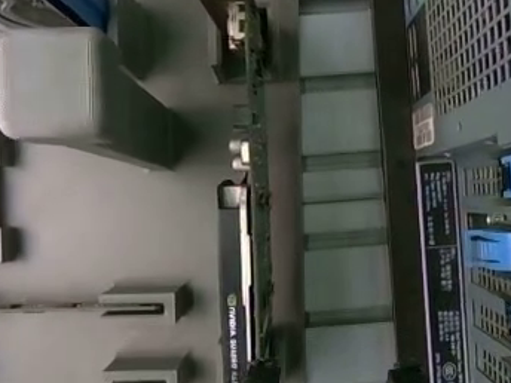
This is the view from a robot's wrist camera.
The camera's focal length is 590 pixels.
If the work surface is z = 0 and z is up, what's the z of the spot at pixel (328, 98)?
roughly 0.0 cm
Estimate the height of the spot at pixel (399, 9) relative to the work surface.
roughly 1.8 cm
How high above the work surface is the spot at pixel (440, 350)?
roughly 1.8 cm
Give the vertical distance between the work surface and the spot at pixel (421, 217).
roughly 1.7 cm
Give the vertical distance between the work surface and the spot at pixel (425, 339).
roughly 1.7 cm
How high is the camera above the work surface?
roughly 29.6 cm
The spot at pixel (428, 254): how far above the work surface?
roughly 1.7 cm
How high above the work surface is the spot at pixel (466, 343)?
roughly 1.9 cm
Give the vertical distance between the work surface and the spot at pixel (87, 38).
roughly 14.1 cm
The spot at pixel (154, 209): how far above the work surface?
roughly 0.0 cm
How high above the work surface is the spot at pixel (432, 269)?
roughly 1.7 cm
